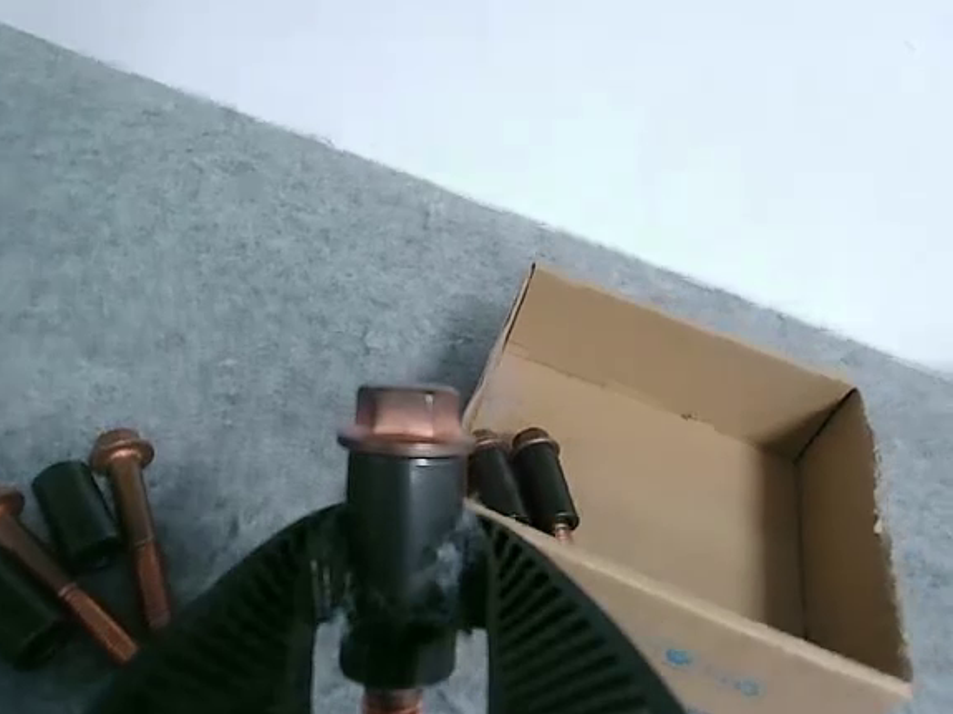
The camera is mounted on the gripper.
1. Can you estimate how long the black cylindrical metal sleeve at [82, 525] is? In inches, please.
~1.5 in
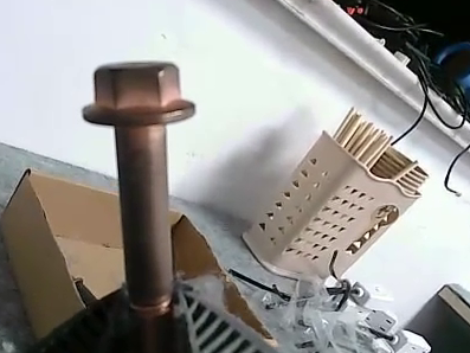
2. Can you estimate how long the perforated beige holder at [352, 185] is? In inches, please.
~8.3 in
